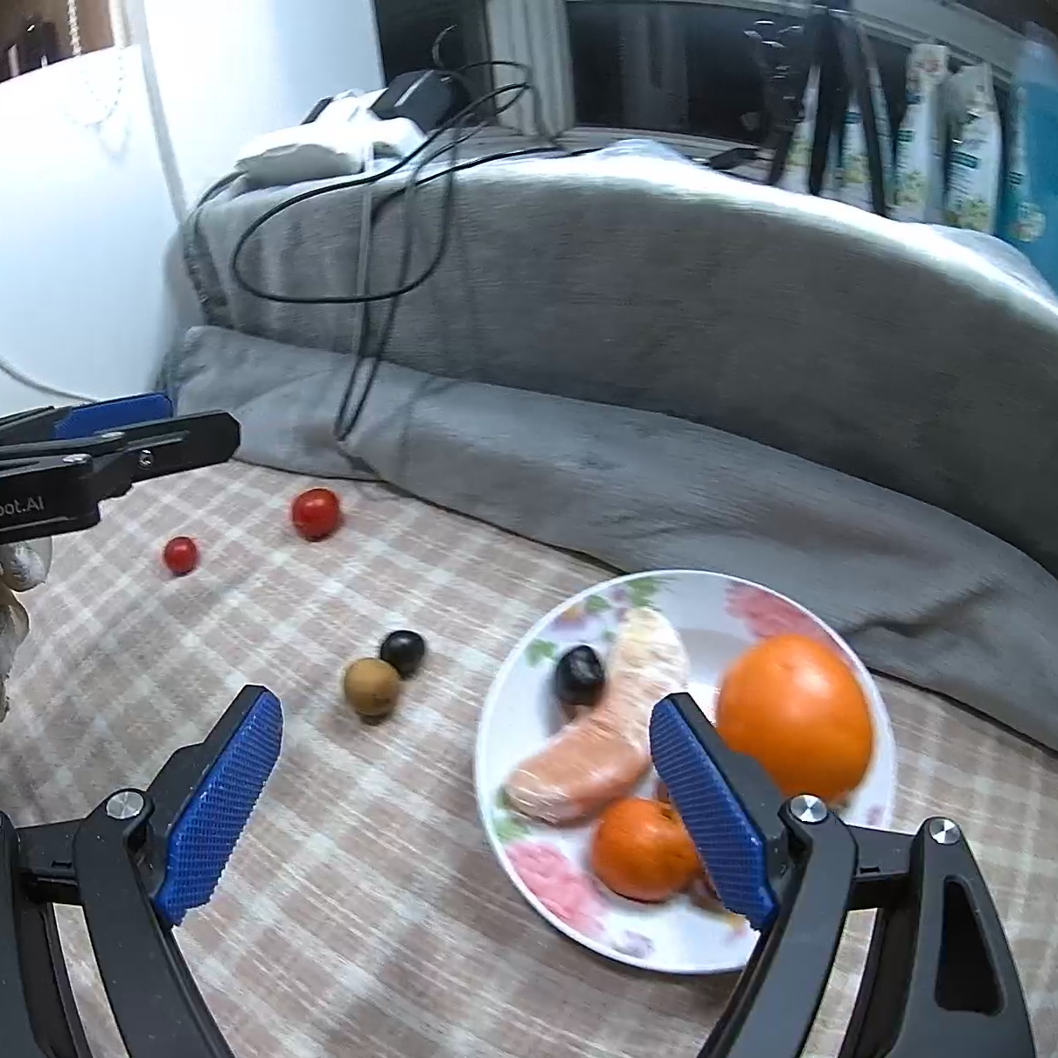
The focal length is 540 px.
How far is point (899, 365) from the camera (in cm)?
17.7
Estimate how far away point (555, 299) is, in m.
0.268
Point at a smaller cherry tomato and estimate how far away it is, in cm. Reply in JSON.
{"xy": [180, 553], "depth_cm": 32.4}
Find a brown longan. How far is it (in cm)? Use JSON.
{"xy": [372, 687], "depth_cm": 23.4}
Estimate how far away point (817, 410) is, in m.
0.221
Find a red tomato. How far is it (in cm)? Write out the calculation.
Pixel: (316, 514)
Edge pixels: (310, 489), (322, 541)
Span in the image = √((322 − 310)² + (541 − 489)²) = 53 px
Real span ≈ 3.4 cm
Distance = focal length × real span / span in the image = 540 × 3.4 / 53 = 34.6 cm
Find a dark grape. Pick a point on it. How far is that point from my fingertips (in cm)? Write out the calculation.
Where the fingertips would meet: pixel (465, 700), depth ≈ 12.9 cm
Dark grape: pixel (581, 676), depth ≈ 20.8 cm
Forward = object depth − fingertip depth = 20.8 − 12.9 = 7.9 cm
Right of the fingertips ≈ 4.7 cm
Down from the fingertips ≈ 1.3 cm
Straight-line distance = √(forward² + right² + down²) = √(7.9² + 4.7² + 1.3²) = 9.3 cm
